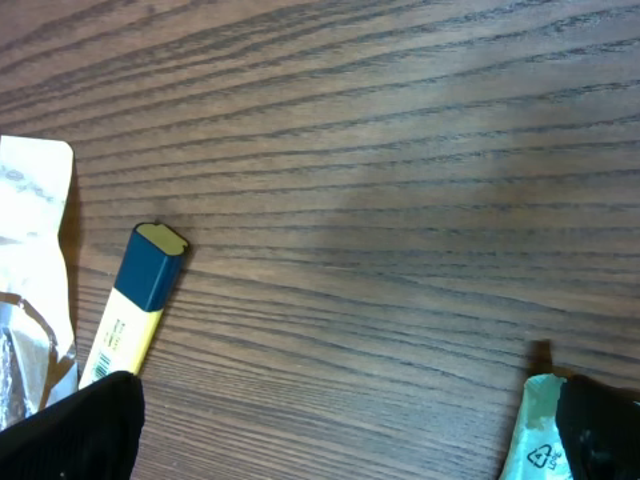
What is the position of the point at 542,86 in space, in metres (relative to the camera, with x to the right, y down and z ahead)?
(0.069, -0.048, 0.128)

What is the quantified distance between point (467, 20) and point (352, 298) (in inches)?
4.20

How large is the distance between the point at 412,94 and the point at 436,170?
1.06 inches

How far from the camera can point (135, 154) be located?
198mm

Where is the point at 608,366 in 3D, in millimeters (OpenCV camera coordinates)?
(100, 44, 141)

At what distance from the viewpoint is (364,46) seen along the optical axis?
0.478 feet

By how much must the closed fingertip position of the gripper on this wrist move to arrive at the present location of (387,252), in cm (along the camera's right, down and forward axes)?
(1.9, -3.0, 6.8)

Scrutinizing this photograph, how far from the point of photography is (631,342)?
5.36 inches

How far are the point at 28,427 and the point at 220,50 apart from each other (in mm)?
141

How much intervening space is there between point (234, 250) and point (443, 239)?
3.53 inches

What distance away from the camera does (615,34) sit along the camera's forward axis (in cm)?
11.7

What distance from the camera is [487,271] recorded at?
0.149m

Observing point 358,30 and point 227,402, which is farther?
point 227,402

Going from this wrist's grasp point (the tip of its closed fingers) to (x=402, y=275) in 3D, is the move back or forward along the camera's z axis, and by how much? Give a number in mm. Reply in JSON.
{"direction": "forward", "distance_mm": 68}

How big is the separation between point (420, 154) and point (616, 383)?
0.344 feet

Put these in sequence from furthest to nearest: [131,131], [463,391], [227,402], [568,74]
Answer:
[227,402] > [131,131] > [463,391] > [568,74]

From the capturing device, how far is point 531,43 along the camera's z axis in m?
0.126

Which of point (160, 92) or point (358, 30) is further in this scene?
point (160, 92)

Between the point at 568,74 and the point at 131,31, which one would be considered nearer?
the point at 568,74

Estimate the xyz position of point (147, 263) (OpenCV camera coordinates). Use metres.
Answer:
(-0.073, 0.010, 0.191)

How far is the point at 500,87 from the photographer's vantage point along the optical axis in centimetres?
13.2

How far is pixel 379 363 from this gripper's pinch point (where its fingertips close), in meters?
0.086

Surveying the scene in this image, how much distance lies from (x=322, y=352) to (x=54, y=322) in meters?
0.150

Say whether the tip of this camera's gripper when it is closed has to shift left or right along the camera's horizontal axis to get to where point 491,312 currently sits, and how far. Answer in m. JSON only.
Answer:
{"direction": "right", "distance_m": 0.055}

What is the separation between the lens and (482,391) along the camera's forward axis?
16.2cm

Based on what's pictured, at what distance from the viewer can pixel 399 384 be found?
0.176m

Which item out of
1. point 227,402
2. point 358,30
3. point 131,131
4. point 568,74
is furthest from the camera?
point 227,402
